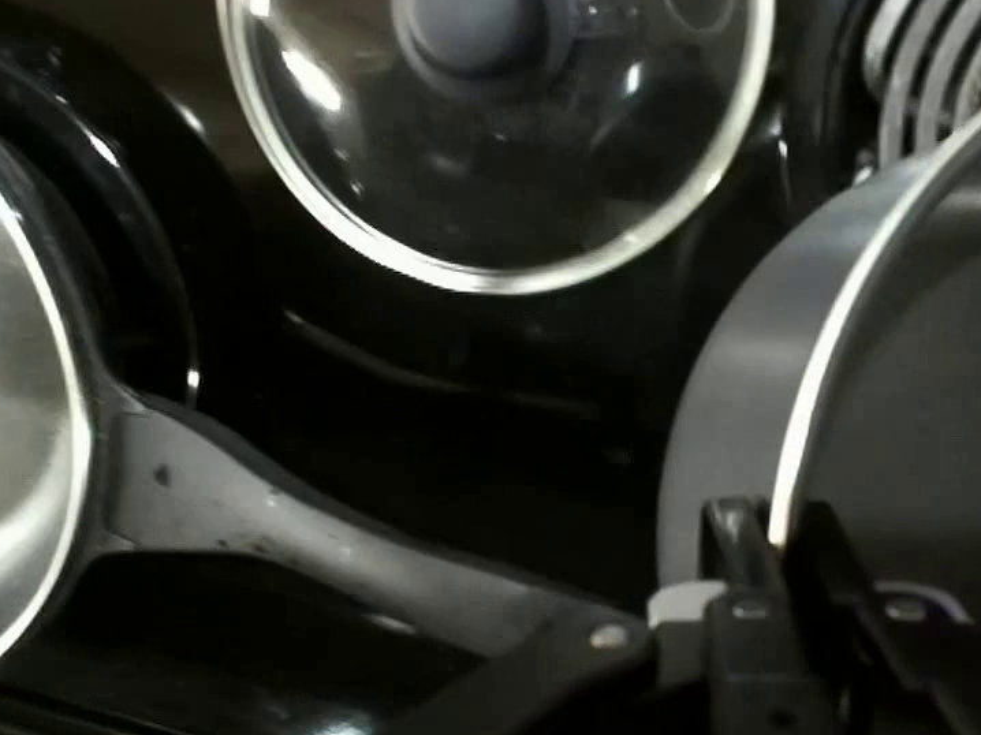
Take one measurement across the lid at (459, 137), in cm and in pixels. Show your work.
Actual span ≈ 17.7 cm
Endpoints: (257, 137), (742, 137)
Span in the image = 742 - 257 = 485 px
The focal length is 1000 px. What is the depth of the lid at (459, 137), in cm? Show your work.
Depth = focal length · actual span / span in the image = 1000 · 17.7 / 485 = 36.5 cm
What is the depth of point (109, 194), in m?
0.378
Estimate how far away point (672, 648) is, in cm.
12.9
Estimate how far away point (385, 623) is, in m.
0.447
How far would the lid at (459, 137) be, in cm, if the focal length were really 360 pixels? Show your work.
Depth = focal length · actual span / span in the image = 360 · 17.7 / 485 = 13.1 cm
